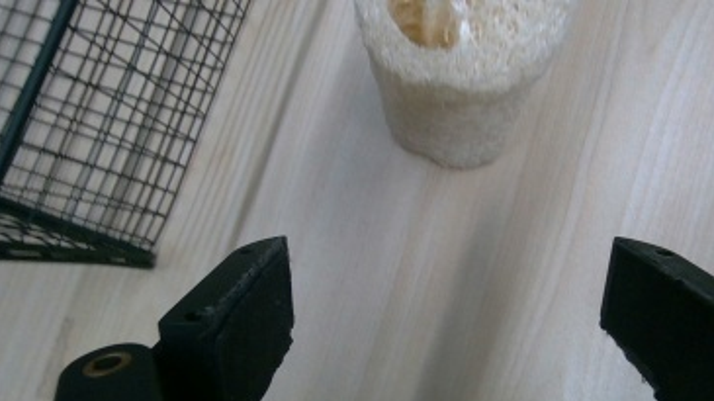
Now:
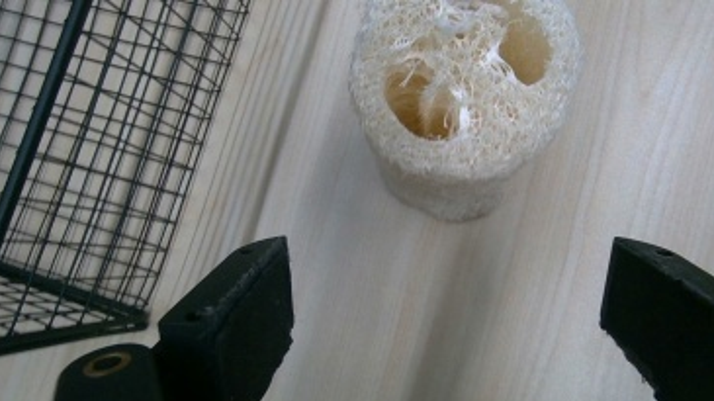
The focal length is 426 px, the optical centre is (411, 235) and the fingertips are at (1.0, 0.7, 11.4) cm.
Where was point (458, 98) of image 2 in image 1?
[459, 11]
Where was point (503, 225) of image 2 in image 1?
[505, 175]
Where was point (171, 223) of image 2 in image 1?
[180, 167]
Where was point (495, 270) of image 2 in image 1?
[496, 221]
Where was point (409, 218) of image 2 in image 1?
[413, 165]
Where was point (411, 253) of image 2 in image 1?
[414, 200]
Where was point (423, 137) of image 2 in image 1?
[424, 48]
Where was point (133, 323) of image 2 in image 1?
[140, 262]
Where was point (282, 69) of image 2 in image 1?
[295, 23]
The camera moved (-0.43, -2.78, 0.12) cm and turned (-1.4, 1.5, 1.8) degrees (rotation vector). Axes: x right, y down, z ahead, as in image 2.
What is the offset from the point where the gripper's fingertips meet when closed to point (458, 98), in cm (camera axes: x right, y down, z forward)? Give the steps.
Same point in image 1: (459, 11)
Lens distortion: small
Without the rotation = (459, 11) rotated by (1.4, -1.5, -1.8) degrees = (441, -3)
Parallax in y = -3 − 98 = -101 px
Pixels from centre = -3 − 235 = -238 px
Depth = (focal length × move down − pixels from centre × move ahead) / parallax = (426 × (-2.78) − (-238) × 0.12) / (-101) = (-1184.28 − (-28.56)) / (-101) = -1155.72 / (-101) = 11.4 cm
Right of the camera = (x − centre x) × depth / focal length = (458 − 411) × 11.4 / 426 = 1.3 cm
Down from the camera = (y − centre y) × depth / focal length = (98 − 235) × 11.4 / 426 = -3.7 cm
From the fingertips = (right, down, depth) − fingertips = (1.3, -3.7, 11.4) − (1.0, 0.7, 11.4) = (0.3, -4.4, 0.0) cm
Between the fingers? no
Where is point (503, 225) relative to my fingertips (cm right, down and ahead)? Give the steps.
Same point in image 1: (505, 175)
Lens distortion: small
Without the rotation = (505, 175) rotated by (1.4, -1.5, -1.8) degrees = (492, 162)
Parallax in y = 162 − 225 = -63 px
Pixels from centre = 162 − 235 = -73 px
Depth = (focal length × move down − pixels from centre × move ahead) / parallax = (426 × (-2.78) − (-73) × 0.12) / (-63) = (-1184.28 − (-8.76)) / (-63) = -1175.52 / (-63) = 18.7 cm
Right of the camera = (x − centre x) × depth / focal length = (503 − 411) × 18.7 / 426 = 4.0 cm
Down from the camera = (y − centre y) × depth / focal length = (225 − 235) × 18.7 / 426 = -0.4 cm
From the fingertips = (right, down, depth) − fingertips = (4.0, -0.4, 18.7) − (1.0, 0.7, 11.4) = (3.0, -1.1, 7.3) cm
Between the fingers? no
